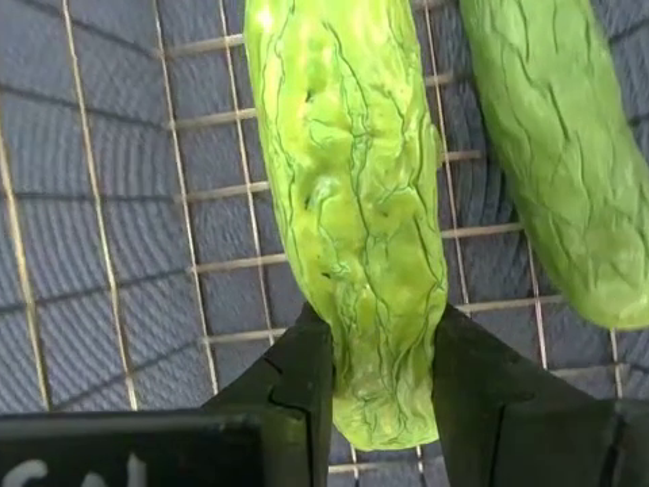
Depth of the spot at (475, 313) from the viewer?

It's 0.164 m away.

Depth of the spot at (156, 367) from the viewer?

It's 0.180 m away.

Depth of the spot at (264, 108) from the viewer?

It's 0.088 m away.

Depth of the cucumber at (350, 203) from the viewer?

It's 0.085 m away.

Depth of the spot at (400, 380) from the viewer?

It's 0.094 m away.

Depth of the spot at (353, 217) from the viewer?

It's 0.085 m away.

